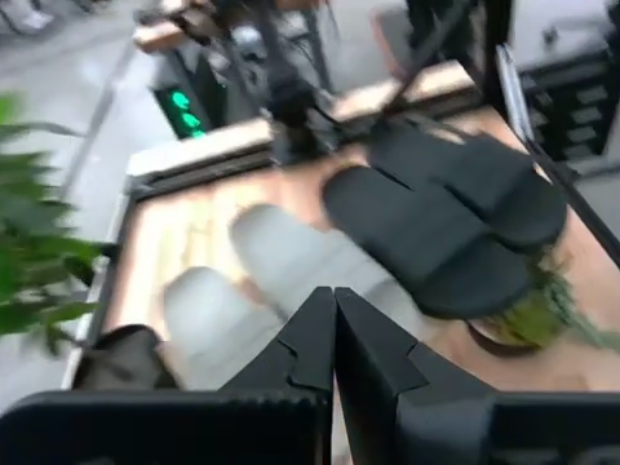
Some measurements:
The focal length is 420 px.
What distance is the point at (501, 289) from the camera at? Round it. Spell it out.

Fourteen inches.

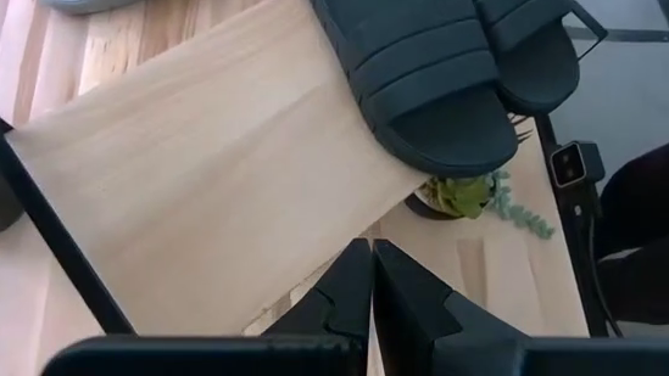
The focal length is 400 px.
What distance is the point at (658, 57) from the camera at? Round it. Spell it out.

Sixty-nine inches.

